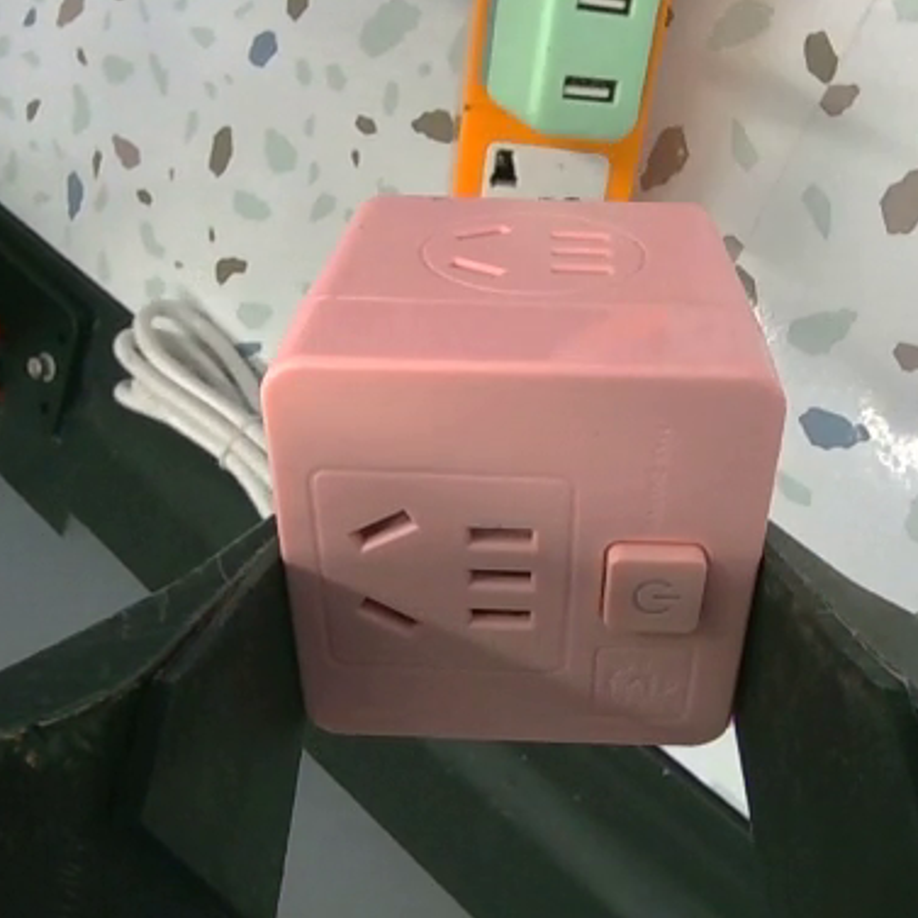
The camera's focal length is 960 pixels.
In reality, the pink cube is 0.057 m wide.
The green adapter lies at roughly 0.200 m from the camera.
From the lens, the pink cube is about 0.107 m away.
